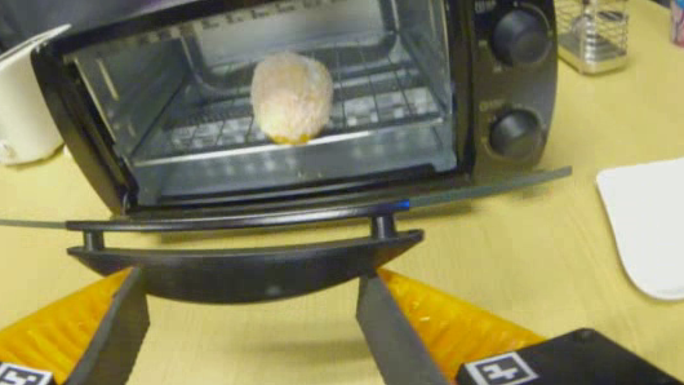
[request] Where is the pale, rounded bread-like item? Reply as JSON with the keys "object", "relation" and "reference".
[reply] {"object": "pale bread-like item", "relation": "on", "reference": "wire rack"}
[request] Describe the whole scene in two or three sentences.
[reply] A black toaster oven stands open on a light yellow wood-look table, with a pale bread-like item on its rack. The orange and black gripper fingers are in front, near the handle of the lowered door. A white object is on the left, and a flat white item and a small wire holder are on the right.
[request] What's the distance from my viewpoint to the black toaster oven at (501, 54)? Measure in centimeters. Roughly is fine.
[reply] 23 cm
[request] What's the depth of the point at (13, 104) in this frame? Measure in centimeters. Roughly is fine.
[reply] 42 cm
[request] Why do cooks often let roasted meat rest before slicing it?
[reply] Resting helps the meat keep more of its juices when it is cut.
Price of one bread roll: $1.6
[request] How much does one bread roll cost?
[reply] One bread roll costs $1.6.
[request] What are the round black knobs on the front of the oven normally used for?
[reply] Setting the heat and time
